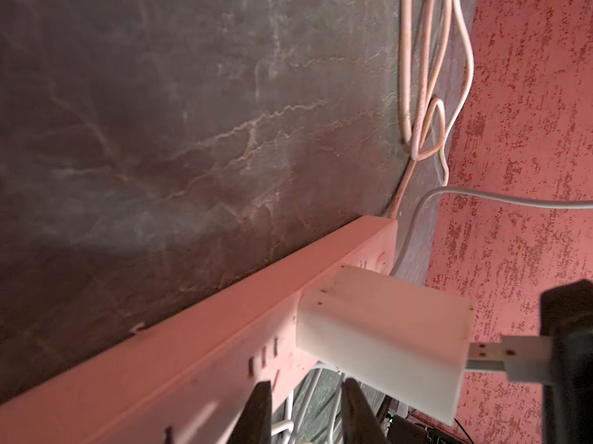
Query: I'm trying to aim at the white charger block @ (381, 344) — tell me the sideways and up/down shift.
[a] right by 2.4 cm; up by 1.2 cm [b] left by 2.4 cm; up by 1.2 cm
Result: a
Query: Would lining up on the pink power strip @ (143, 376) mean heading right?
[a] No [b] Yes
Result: a
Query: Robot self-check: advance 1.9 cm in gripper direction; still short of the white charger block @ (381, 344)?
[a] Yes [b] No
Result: b
